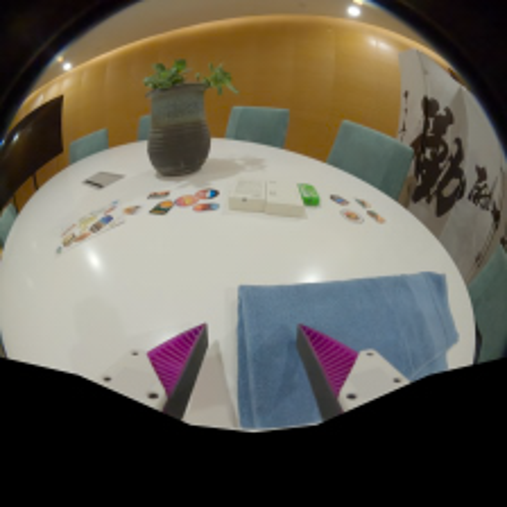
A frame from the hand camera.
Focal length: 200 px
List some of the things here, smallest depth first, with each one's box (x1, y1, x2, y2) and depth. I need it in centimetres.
1. blue towel: [238, 272, 457, 428]; 20.4 cm
2. white box: [229, 179, 265, 213]; 38.8 cm
3. white box: [265, 181, 306, 217]; 39.5 cm
4. colorful sticker: [340, 210, 364, 224]; 41.8 cm
5. colorful sticker: [174, 195, 199, 206]; 42.6 cm
6. colorful sticker: [367, 210, 385, 224]; 43.2 cm
7. green packet: [299, 183, 319, 206]; 44.2 cm
8. dark grey vase: [147, 84, 210, 177]; 44.2 cm
9. colorful sticker: [195, 188, 220, 199]; 45.2 cm
10. grey notebook: [84, 172, 122, 188]; 56.8 cm
11. teal chair: [328, 120, 414, 199]; 81.5 cm
12. teal chair: [226, 106, 290, 147]; 122.0 cm
13. teal chair: [138, 115, 152, 140]; 132.0 cm

